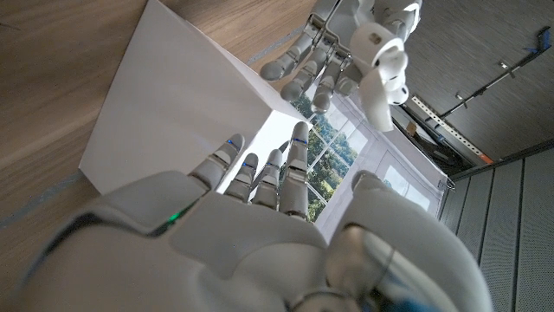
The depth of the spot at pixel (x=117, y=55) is 23.9cm.
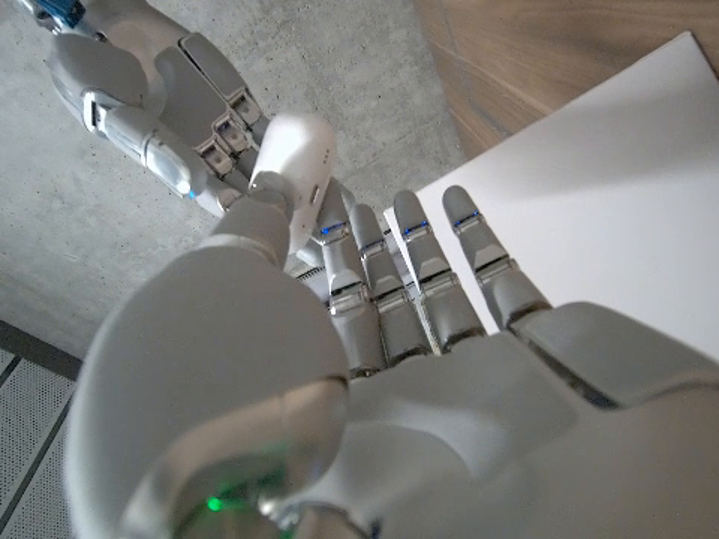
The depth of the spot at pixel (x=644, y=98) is 18.7cm.
